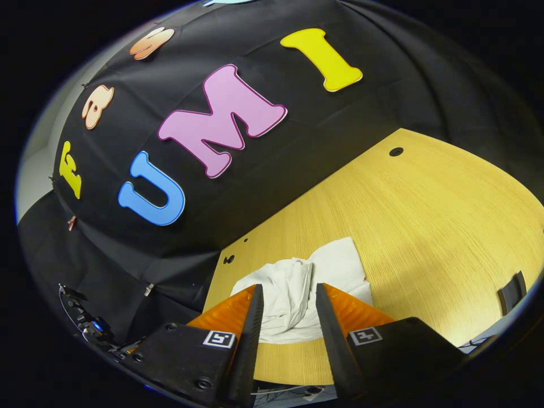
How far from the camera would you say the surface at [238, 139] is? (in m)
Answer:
0.547
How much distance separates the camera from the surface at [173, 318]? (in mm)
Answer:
841
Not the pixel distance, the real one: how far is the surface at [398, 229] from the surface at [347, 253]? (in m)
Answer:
0.137
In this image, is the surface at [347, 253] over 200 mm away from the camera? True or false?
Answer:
True
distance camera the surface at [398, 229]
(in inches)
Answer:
13.1
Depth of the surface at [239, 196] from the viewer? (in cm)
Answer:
68.9
